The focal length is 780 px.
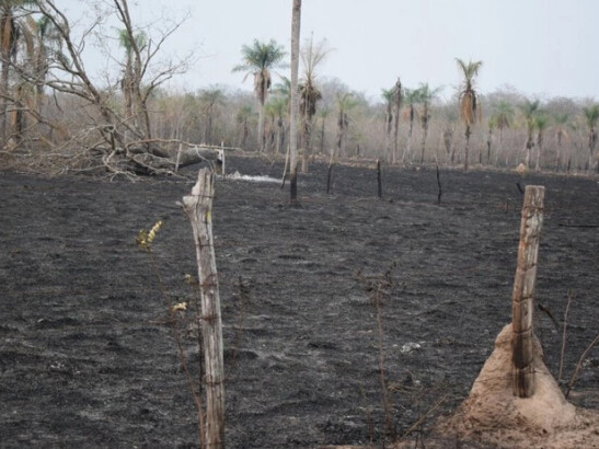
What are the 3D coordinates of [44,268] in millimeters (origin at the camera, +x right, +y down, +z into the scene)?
(-3367, 585, 10317)

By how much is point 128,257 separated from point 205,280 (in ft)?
24.7

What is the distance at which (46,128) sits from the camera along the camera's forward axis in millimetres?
26828

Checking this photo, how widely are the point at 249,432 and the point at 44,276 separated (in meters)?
5.32

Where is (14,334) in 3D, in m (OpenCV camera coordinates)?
(-2.68, 1.04, 7.36)

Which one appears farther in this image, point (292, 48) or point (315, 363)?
point (292, 48)

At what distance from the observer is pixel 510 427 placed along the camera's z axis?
551 centimetres

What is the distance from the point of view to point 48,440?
16.7 ft

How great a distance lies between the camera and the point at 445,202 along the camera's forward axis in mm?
24000

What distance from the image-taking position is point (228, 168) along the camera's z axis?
123 feet

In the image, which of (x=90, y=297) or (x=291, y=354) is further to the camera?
(x=90, y=297)

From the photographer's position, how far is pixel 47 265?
1054cm

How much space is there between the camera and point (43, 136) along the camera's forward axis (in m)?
23.5

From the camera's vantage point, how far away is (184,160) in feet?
86.4

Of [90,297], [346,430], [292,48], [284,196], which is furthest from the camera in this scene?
[292,48]

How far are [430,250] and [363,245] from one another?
1209 millimetres

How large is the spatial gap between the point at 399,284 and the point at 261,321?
2866mm

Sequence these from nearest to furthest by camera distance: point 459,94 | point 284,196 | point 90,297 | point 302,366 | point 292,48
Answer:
point 302,366
point 90,297
point 284,196
point 292,48
point 459,94

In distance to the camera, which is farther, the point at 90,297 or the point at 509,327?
the point at 90,297

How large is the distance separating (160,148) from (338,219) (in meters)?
9.97

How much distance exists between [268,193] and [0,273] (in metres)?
14.1

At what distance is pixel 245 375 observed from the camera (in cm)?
669

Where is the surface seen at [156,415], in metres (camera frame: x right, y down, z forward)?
(-1.04, 1.39, 5.67)
